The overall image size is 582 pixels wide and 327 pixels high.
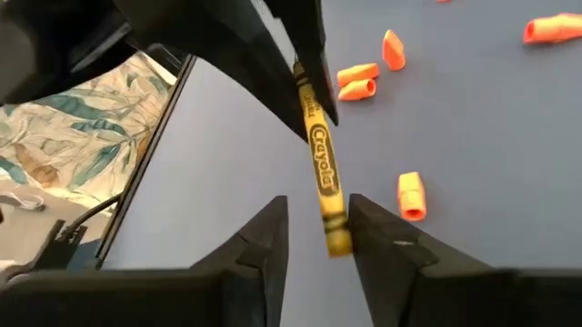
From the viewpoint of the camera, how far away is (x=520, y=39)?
0.149 m

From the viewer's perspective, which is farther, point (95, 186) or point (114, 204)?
point (95, 186)

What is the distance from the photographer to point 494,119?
0.138m

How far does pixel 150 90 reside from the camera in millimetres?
2090

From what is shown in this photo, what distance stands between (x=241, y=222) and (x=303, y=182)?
0.049 m

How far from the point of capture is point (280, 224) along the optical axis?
0.263ft

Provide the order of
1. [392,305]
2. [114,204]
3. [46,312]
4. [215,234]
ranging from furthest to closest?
[114,204] > [215,234] > [392,305] > [46,312]

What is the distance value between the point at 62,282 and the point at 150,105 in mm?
2296

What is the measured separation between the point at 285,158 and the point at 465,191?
0.346 ft

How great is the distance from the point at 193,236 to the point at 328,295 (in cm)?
11.2

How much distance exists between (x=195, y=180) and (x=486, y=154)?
198 millimetres

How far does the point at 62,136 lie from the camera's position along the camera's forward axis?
5.872 feet

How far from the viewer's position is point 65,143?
70.64 inches

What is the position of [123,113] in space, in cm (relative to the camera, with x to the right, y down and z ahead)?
(-112.1, -34.6, 197.7)

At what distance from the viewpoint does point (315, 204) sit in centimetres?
16.9

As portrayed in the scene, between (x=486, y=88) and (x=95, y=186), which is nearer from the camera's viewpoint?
(x=486, y=88)

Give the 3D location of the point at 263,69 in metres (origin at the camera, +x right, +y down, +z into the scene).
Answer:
(-0.010, -0.034, 0.106)

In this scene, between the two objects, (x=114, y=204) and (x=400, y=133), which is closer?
(x=400, y=133)

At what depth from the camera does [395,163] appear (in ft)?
0.506

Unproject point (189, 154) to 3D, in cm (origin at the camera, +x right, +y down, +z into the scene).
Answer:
(-8.9, -0.9, 26.1)

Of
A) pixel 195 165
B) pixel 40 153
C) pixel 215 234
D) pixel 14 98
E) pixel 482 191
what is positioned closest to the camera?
pixel 14 98

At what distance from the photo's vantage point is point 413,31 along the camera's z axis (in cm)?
18.9

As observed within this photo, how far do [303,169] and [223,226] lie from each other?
0.067m
